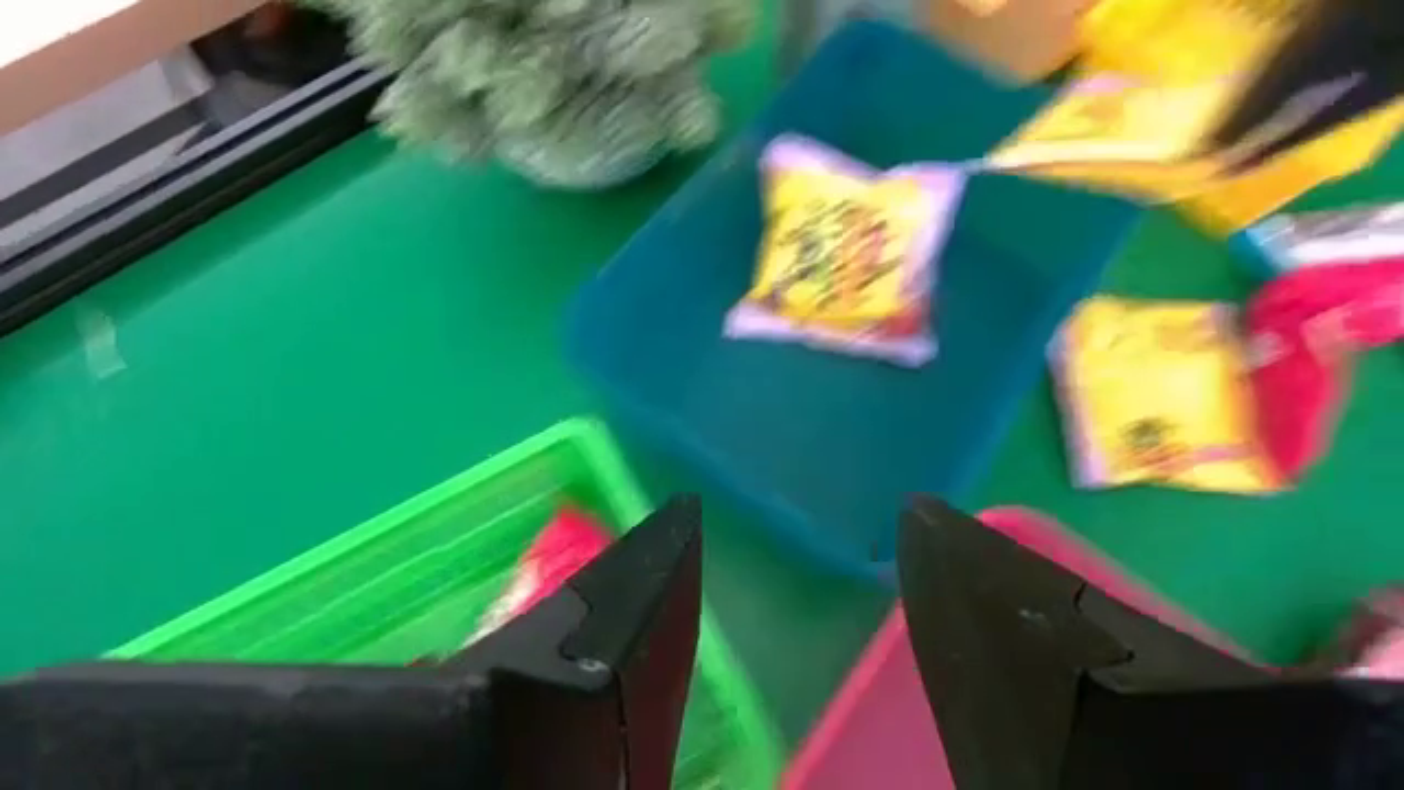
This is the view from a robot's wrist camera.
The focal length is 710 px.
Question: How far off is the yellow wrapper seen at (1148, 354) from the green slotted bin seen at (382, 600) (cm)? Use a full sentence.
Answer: The green slotted bin seen at (382, 600) and the yellow wrapper seen at (1148, 354) sit about 28.9 cm from each other.

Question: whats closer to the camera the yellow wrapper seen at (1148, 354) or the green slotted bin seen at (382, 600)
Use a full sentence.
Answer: For the yellow wrapper seen at (1148, 354) versus the green slotted bin seen at (382, 600), closer to the camera is the green slotted bin.

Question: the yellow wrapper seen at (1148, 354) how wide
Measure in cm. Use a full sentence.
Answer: The true width of the yellow wrapper seen at (1148, 354) is 7.5 cm.

